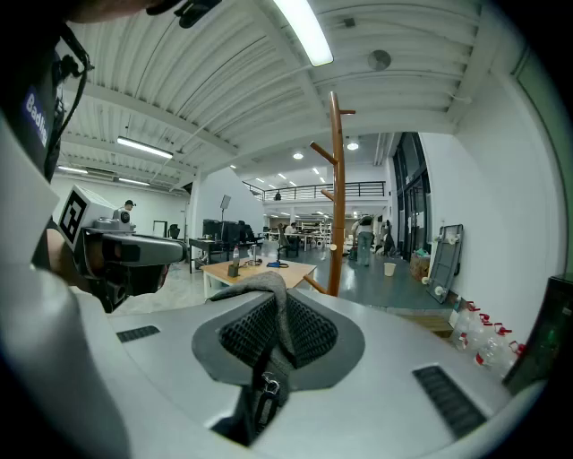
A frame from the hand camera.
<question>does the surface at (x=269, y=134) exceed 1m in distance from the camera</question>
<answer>Yes.</answer>
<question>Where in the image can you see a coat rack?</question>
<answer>(x=336, y=193)</answer>
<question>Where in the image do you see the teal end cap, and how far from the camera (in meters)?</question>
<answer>No teal end cap visible.</answer>
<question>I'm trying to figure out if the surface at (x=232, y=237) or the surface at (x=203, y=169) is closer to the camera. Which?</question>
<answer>The surface at (x=203, y=169).</answer>
